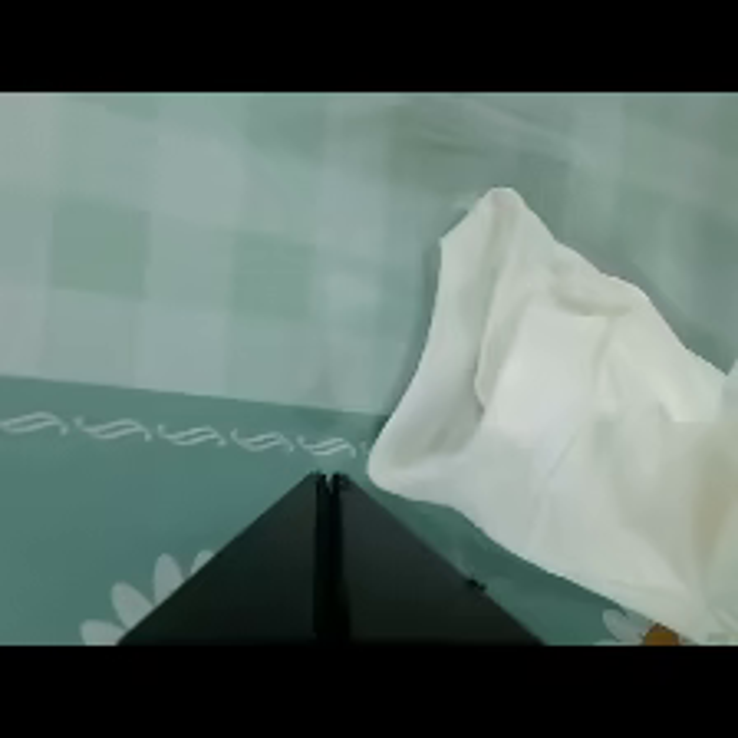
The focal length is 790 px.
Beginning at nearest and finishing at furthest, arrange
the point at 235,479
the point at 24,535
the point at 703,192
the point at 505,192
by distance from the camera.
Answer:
the point at 24,535, the point at 235,479, the point at 505,192, the point at 703,192

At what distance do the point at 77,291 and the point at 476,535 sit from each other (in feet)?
0.797

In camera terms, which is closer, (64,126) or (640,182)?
(64,126)

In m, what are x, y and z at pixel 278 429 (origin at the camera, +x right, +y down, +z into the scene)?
(-0.031, 0.023, 0.373)

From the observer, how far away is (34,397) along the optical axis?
320 mm

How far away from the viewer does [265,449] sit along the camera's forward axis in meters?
0.370

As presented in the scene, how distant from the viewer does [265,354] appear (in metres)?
0.368

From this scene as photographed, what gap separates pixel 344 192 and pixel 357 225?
0.017 meters

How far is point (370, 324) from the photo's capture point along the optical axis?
394 millimetres

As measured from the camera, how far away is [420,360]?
409 millimetres

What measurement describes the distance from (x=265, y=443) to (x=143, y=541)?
0.070 metres

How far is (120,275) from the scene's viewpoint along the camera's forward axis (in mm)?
335

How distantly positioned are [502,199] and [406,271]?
0.244 feet

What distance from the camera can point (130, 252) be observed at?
336 mm

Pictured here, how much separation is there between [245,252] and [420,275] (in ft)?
0.315

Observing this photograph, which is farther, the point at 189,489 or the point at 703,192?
the point at 703,192

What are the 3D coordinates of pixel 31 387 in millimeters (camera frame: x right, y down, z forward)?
(-126, 2, 319)

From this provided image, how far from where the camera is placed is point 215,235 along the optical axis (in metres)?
0.354

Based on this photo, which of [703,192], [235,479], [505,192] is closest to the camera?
[235,479]

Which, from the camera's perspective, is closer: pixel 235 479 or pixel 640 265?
pixel 235 479

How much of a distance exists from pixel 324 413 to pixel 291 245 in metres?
0.082

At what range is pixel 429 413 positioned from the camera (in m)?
0.410

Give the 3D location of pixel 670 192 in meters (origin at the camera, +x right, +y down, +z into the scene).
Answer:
(0.203, -0.118, 0.493)
